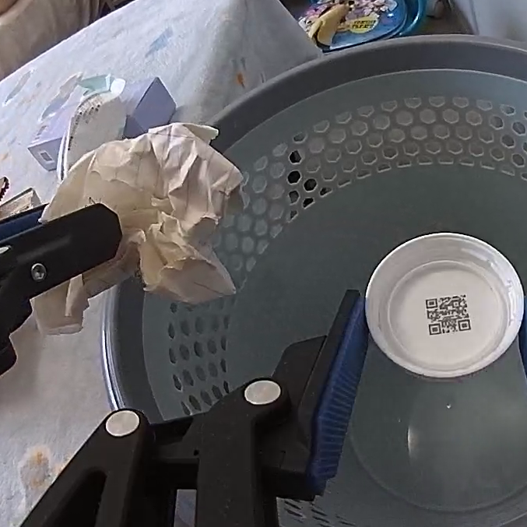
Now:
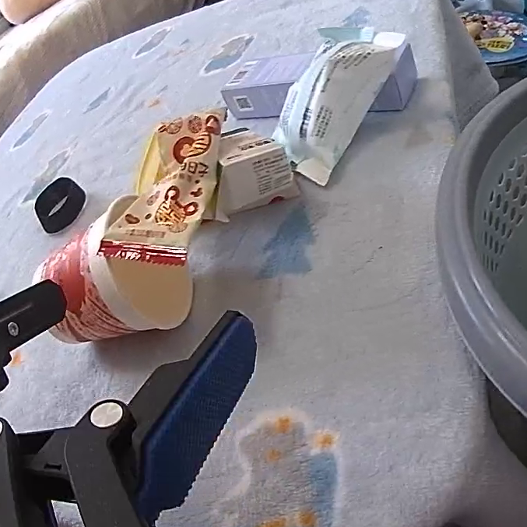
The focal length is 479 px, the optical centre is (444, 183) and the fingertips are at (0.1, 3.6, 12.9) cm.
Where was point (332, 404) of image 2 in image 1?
[64, 442]
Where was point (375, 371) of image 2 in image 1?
[89, 414]
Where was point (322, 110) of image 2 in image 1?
[72, 165]
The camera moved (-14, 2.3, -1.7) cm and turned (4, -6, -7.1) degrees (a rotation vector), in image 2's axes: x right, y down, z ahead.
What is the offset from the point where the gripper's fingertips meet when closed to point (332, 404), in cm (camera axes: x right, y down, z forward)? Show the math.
In image 1: (64, 442)
Lens distortion: too large to triangulate
Depth ~ 18.2 cm
Right of the camera ~ -4.7 cm
Down from the camera ~ 9.3 cm
Offset = (right, down, depth) - fingertips = (-4.7, 9.3, 18.2) - (0.1, 3.6, 12.9) = (-4.8, 5.7, 5.3) cm
Would closing now pinch that exact spot? no
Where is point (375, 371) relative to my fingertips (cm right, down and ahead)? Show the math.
In image 1: (89, 414)
Lens distortion: too large to triangulate
Depth ~ 19.2 cm
Right of the camera ~ -2.9 cm
Down from the camera ~ 8.0 cm
Offset = (right, down, depth) - fingertips = (-2.9, 8.0, 19.2) - (0.1, 3.6, 12.9) = (-3.0, 4.4, 6.3) cm
Would closing now pinch that exact spot? no
